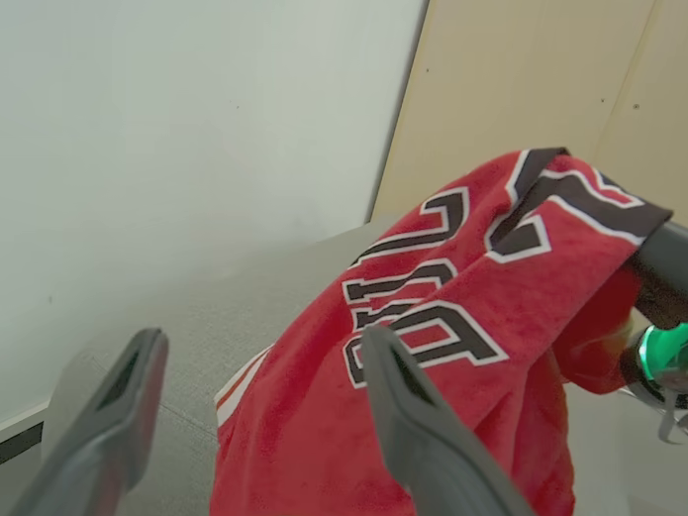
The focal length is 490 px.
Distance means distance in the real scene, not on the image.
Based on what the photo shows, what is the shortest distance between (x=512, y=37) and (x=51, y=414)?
1.41 meters

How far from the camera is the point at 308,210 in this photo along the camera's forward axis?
1.33 meters

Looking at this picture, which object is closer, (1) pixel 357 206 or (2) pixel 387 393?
(2) pixel 387 393

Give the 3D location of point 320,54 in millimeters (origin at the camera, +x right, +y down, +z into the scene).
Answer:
(-56, -453, 1125)

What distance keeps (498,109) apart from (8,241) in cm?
130.3

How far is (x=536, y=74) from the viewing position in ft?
4.61

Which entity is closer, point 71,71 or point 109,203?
point 71,71

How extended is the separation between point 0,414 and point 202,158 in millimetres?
538

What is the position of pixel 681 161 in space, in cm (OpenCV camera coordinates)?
(79.7, -22.5, 130.6)

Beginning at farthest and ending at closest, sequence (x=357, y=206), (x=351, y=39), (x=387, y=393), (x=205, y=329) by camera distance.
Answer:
(x=357, y=206), (x=351, y=39), (x=205, y=329), (x=387, y=393)

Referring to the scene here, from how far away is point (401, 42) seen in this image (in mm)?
1503

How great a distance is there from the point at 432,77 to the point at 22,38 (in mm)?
1209

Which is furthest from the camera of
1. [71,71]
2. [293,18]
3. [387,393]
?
[293,18]

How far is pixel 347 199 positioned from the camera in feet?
5.09

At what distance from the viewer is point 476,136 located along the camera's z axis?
1.49 m

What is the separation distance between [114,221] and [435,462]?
2.424 ft

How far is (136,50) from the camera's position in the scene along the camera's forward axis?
25.96 inches

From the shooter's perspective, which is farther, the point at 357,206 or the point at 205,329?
the point at 357,206

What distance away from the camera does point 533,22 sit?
4.501ft

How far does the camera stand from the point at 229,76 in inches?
33.86

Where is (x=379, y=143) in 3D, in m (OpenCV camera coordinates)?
(0.107, -0.364, 1.619)

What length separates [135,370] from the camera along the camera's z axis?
8.5 centimetres

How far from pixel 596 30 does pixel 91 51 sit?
121.0 centimetres
